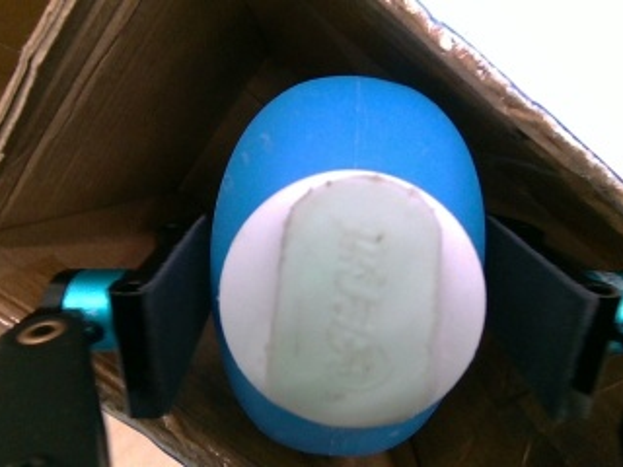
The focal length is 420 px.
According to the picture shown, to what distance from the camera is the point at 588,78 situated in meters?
0.223

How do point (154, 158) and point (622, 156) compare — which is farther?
point (622, 156)

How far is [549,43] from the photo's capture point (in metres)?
0.221

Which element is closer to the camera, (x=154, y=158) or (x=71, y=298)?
(x=71, y=298)

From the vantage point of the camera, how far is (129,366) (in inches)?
2.82

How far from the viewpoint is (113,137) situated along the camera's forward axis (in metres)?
0.125

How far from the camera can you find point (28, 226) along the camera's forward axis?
4.41 inches

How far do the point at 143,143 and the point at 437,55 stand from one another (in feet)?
0.362

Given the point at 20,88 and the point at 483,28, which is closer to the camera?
the point at 20,88

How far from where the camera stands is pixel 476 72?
0.247ft

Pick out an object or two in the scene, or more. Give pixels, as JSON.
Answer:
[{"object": "blue bottle", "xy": [351, 263]}]

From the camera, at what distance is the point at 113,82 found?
0.346ft

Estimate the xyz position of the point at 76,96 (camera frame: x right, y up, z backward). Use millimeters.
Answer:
(-53, 31, -94)

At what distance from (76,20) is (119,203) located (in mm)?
99

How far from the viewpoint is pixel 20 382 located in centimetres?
5.4

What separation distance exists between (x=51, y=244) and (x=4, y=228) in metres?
0.013

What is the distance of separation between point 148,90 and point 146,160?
0.144ft

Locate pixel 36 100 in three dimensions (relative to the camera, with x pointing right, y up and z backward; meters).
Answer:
(-0.053, 0.026, -0.081)
